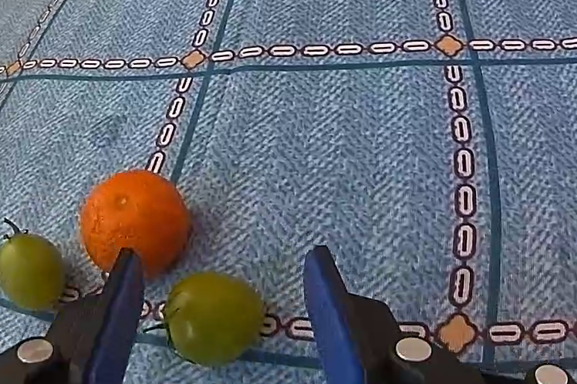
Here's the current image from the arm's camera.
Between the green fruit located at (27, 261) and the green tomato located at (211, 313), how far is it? 76 millimeters
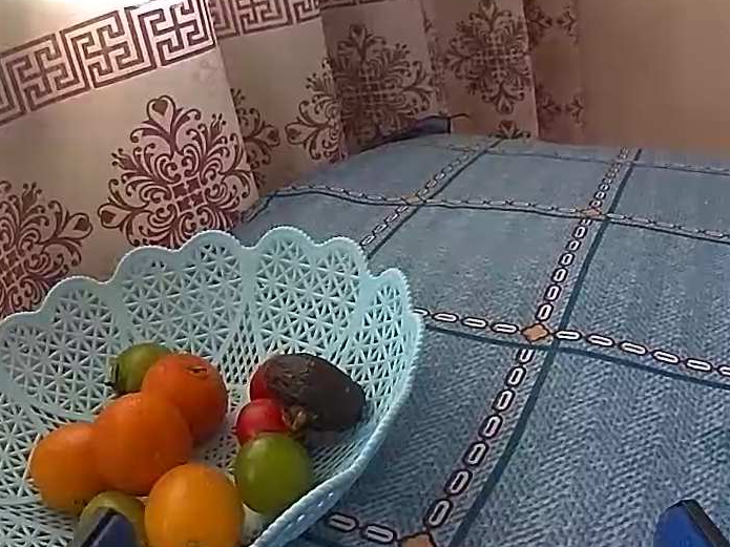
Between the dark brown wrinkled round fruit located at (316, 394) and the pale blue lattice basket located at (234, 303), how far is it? 112 millimeters
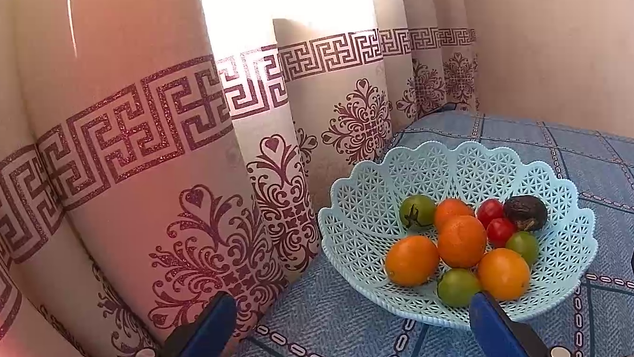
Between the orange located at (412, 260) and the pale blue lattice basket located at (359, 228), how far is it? 63 millimeters
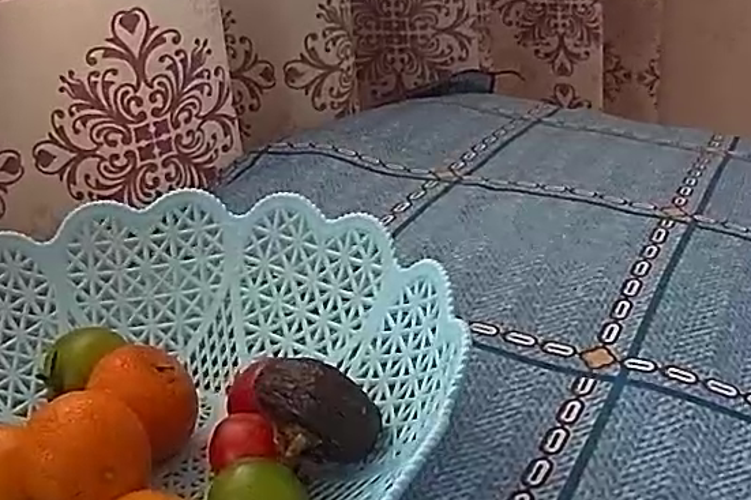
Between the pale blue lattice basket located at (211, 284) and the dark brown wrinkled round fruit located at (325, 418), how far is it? 116 millimeters
